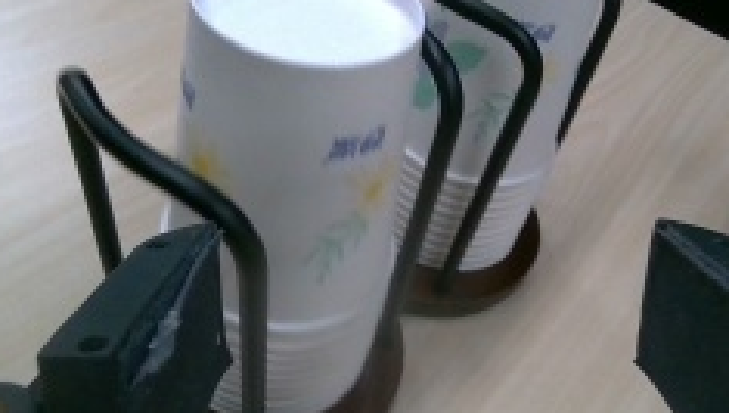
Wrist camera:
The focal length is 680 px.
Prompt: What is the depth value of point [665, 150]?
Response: Approx. 0.40 m

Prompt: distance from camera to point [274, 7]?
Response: Approx. 0.15 m

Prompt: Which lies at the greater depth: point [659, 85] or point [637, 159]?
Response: Point [659, 85]

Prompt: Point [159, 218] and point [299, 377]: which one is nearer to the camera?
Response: Point [299, 377]

